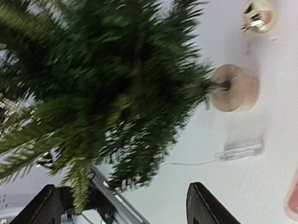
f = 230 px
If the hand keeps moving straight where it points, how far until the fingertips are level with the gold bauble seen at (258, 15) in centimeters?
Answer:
That'd be 24.6 cm.
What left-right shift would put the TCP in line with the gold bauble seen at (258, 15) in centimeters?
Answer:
Best guess: 20.3 cm right.
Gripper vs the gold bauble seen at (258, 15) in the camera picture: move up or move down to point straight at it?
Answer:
In the picture, up.
